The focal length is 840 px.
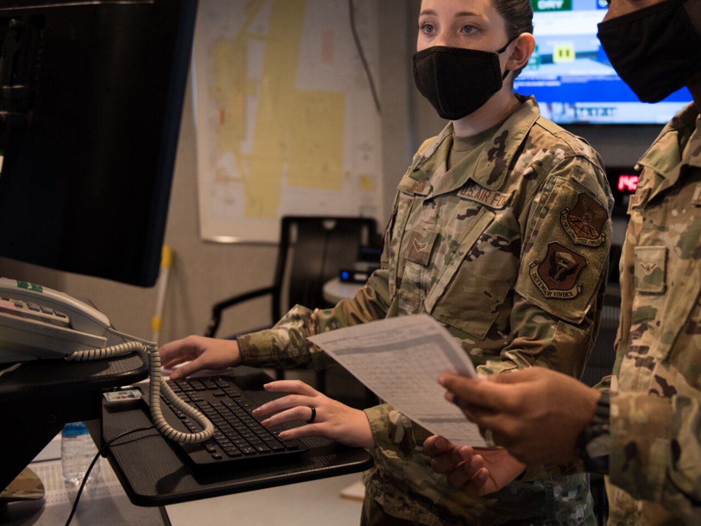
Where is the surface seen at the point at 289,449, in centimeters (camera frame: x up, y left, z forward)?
(-22, 7, 100)

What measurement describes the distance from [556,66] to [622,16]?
261 cm

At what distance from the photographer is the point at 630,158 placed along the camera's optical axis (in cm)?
349

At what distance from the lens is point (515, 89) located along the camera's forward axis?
3.82 meters

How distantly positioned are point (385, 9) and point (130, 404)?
9.75ft

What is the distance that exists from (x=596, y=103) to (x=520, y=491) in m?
2.54

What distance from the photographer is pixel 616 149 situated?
3515 mm

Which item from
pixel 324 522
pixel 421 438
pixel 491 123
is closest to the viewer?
pixel 421 438

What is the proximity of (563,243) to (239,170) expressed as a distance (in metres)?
3.32

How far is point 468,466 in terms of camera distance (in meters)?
1.11

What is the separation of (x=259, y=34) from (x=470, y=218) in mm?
3139

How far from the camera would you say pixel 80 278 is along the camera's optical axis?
15.7 feet

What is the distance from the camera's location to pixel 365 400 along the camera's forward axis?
380 cm

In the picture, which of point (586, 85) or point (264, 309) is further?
point (264, 309)

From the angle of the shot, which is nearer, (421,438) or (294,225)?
(421,438)

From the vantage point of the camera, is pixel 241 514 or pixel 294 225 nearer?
pixel 241 514

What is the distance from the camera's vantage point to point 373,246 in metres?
3.95

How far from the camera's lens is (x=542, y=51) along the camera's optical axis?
3501 mm

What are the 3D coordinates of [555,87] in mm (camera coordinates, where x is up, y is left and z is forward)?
(753, -879, 3521)

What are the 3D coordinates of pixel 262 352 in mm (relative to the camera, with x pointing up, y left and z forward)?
(-147, 144, 1397)

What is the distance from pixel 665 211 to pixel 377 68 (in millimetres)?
3126

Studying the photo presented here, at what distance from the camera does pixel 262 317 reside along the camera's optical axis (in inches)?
173

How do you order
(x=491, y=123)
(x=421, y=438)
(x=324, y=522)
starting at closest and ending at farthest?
(x=421, y=438) < (x=491, y=123) < (x=324, y=522)
